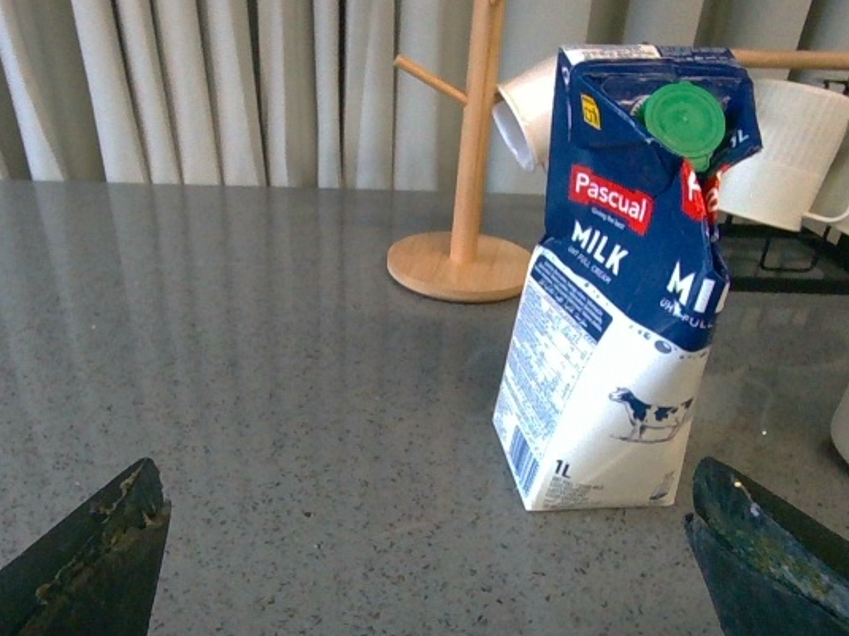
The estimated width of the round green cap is 30 millimeters.
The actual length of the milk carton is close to 198 millimeters.
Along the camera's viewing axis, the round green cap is 229 millimeters out.
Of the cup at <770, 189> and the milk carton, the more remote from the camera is the cup.
